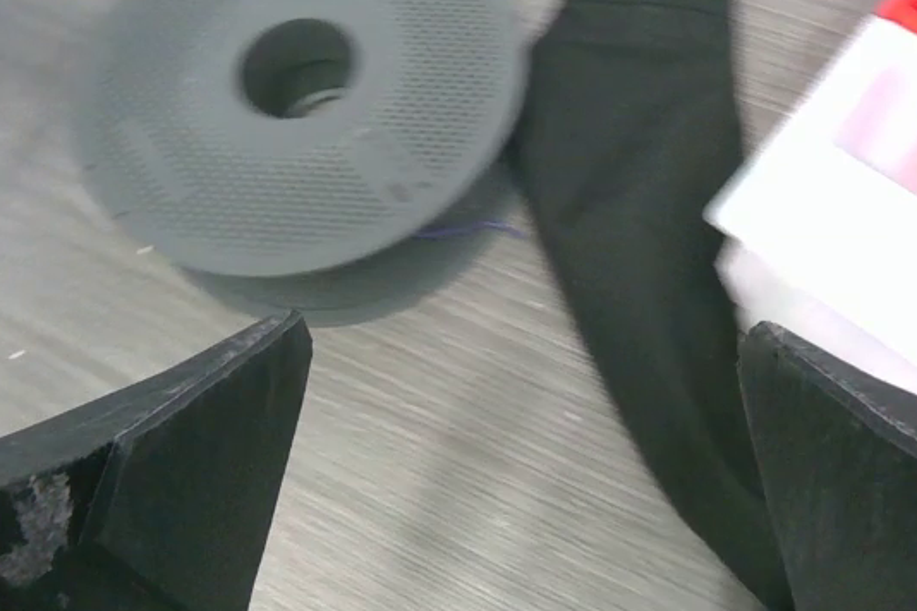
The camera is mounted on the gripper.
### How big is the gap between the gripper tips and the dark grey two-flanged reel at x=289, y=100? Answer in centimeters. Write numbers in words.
Twenty-six centimetres

